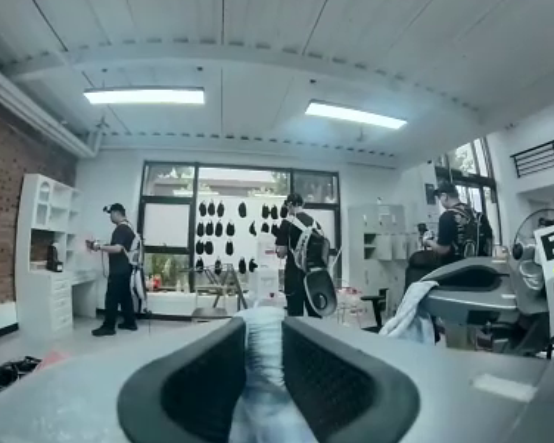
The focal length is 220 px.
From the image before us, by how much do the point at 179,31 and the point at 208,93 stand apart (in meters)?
0.912

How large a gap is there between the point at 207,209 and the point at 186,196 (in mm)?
434

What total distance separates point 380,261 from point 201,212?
3139 mm

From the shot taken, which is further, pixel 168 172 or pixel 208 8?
pixel 168 172

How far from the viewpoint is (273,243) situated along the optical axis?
10.880ft

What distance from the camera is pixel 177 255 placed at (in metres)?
3.561

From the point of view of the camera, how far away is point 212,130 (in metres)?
3.257

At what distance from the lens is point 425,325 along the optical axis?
7.60 inches

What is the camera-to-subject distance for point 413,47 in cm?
156.5

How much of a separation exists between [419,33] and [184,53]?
6.759 feet

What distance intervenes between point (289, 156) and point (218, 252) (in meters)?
2.114

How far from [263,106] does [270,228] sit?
2.080m

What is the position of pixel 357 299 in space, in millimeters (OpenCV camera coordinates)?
(1224, 1191, 3247)

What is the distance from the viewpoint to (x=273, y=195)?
13.209 ft

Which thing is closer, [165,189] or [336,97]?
[336,97]

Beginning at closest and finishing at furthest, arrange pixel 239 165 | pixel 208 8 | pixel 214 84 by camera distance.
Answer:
1. pixel 208 8
2. pixel 214 84
3. pixel 239 165

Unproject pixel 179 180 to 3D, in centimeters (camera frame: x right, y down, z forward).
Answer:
(-171.9, -72.1, 365.4)

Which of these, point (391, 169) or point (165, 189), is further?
point (391, 169)

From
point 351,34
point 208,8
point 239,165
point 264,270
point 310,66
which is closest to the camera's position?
point 208,8

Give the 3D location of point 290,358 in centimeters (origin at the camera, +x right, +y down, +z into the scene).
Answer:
(0.7, 6.2, 9.4)

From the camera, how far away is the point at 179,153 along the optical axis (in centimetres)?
357.8

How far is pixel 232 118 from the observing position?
2.936 m

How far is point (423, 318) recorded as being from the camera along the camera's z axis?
195 millimetres
